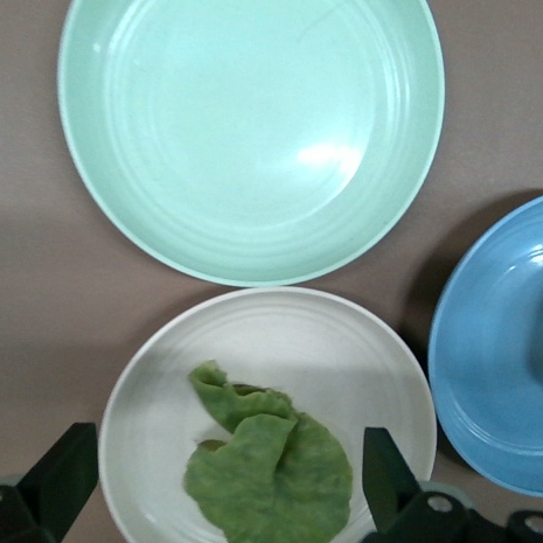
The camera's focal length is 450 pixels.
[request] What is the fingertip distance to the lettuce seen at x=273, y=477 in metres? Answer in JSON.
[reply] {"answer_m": 0.126}
